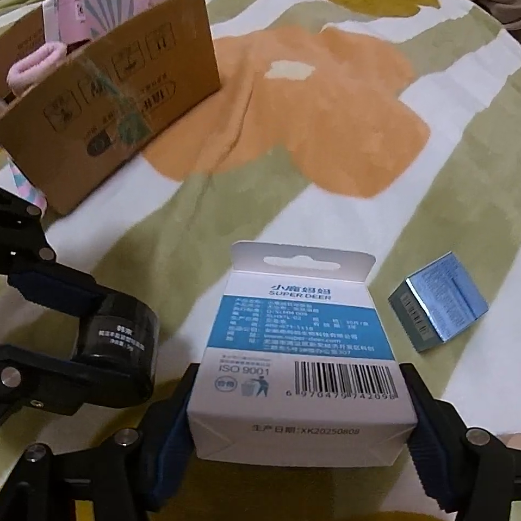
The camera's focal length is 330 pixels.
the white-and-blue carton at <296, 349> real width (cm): 6.0
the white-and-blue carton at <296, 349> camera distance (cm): 10.0
